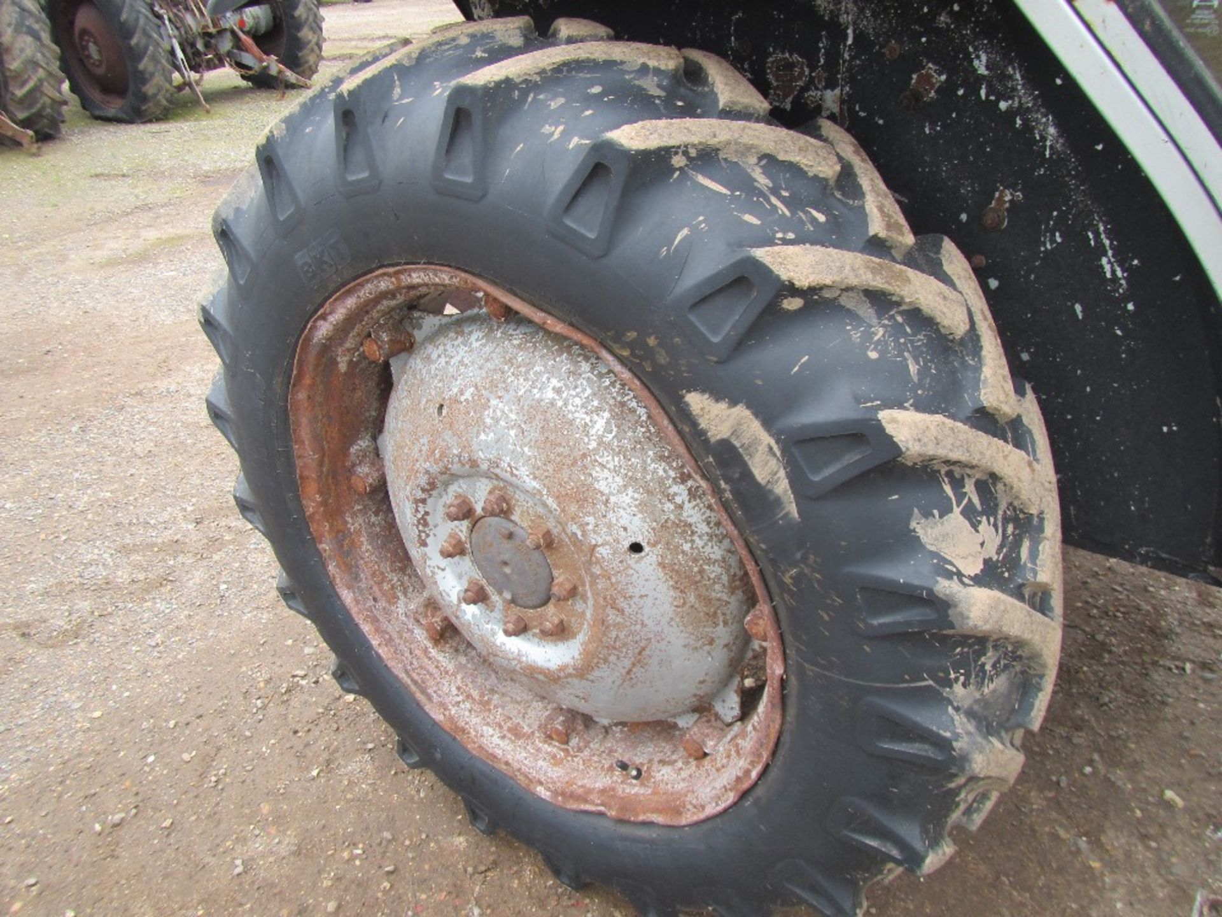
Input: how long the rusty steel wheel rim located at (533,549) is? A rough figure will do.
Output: 0.8 m
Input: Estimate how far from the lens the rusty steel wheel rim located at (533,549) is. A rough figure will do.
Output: 1.5 m
